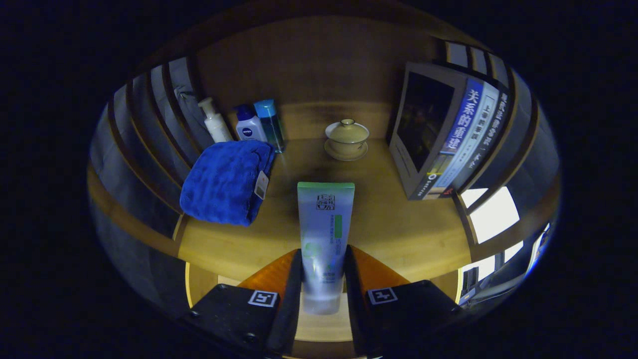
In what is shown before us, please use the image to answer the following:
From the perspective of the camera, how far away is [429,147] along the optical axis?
0.658 feet

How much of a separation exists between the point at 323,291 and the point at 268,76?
41.9 cm

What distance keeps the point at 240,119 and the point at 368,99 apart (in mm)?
292

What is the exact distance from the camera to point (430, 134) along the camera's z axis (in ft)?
0.633

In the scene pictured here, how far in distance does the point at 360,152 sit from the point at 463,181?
234 mm

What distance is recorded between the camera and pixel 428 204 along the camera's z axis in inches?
10.41

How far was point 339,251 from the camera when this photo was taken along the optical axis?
4.74 inches

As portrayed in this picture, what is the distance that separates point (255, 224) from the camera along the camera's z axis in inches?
10.17

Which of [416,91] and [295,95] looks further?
[295,95]

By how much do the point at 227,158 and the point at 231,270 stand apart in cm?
24.4

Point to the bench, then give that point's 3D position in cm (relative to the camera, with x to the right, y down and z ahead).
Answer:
(398, 224), at (12.6, 7.4, 24.5)

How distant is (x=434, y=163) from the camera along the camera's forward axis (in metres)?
0.201

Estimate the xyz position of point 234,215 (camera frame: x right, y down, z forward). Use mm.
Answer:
(-142, 54, 230)

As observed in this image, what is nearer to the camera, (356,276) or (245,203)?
(356,276)

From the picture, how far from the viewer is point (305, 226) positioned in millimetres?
121

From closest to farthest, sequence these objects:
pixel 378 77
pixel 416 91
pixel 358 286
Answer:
pixel 358 286, pixel 416 91, pixel 378 77

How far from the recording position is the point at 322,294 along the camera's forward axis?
0.116 meters

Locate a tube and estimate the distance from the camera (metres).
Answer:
[324,235], 0.120 metres

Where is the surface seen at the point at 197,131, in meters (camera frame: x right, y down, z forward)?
(-0.291, -0.143, 0.272)
